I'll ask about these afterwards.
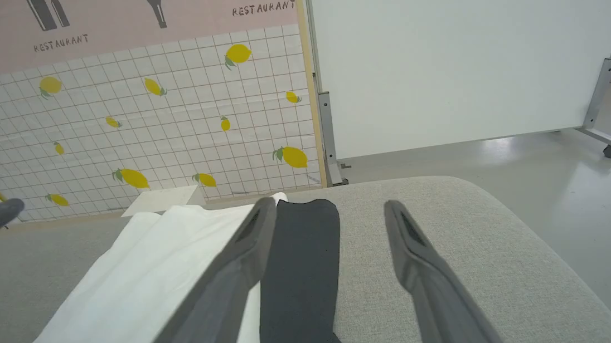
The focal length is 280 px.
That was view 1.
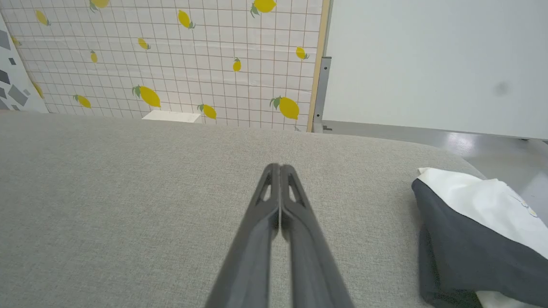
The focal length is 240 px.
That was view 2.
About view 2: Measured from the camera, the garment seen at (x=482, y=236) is 22.2 cm away.
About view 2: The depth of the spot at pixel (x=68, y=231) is 24.9 cm.
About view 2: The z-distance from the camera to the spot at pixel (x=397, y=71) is 96.3 cm.
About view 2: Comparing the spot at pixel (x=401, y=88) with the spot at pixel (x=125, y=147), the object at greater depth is the spot at pixel (x=401, y=88).
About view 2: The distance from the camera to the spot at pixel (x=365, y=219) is 28.2 cm.
